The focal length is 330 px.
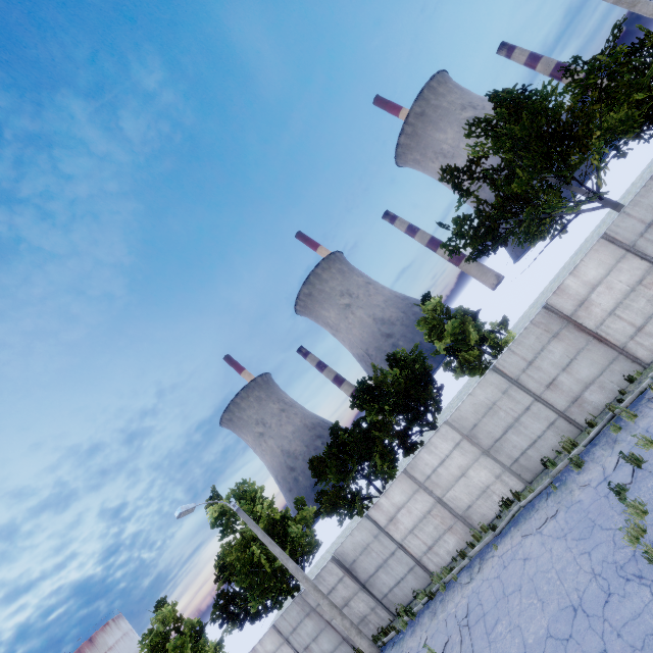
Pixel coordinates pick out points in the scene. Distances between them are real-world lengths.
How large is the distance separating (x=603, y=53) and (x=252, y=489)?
27.8 m

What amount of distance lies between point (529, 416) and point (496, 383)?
1.66 metres

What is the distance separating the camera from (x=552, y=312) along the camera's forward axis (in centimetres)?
1178

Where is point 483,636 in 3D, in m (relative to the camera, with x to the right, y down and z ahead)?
(4.53, 8.96, 9.45)

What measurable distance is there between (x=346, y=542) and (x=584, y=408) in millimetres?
11574

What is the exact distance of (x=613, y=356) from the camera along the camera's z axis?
37.1 feet

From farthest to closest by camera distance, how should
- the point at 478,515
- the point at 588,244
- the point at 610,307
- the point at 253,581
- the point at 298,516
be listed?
the point at 588,244 → the point at 298,516 → the point at 253,581 → the point at 478,515 → the point at 610,307

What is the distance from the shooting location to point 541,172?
12.3 metres

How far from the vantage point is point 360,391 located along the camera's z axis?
746 inches

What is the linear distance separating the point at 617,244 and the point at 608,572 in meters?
9.79

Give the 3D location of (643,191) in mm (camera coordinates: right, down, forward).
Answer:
(10492, -4477, 10812)

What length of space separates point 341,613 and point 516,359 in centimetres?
1326

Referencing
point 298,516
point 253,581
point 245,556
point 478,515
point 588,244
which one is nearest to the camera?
point 478,515

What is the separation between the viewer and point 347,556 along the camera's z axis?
15.4m

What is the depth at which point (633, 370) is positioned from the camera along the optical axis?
36.4 ft

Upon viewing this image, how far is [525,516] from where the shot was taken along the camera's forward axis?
1134cm

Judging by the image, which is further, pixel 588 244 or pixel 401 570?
pixel 588 244

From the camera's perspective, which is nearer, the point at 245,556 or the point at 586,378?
the point at 586,378

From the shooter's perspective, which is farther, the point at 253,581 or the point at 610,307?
the point at 253,581

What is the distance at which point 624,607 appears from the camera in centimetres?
662

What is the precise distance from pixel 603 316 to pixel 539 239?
19.0 ft

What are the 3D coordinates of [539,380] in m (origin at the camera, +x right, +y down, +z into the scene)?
(7.88, 1.98, 12.09)

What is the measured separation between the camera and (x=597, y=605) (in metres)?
7.14
